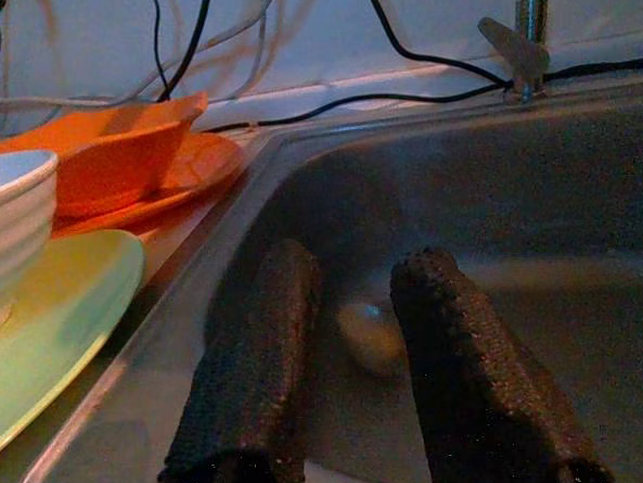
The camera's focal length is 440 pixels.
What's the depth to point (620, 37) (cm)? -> That's 40 centimeters.
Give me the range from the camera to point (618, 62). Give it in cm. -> It's roughly 40 centimeters from the lens.
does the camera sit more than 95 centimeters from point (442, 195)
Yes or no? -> No
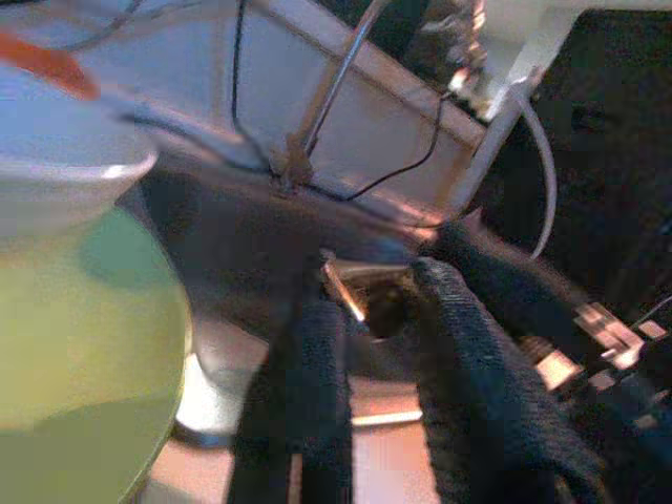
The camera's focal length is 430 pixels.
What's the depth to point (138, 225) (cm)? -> That's 23 centimeters.
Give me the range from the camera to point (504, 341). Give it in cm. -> It's roughly 7 centimeters from the lens.
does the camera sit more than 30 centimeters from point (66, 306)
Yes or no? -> No
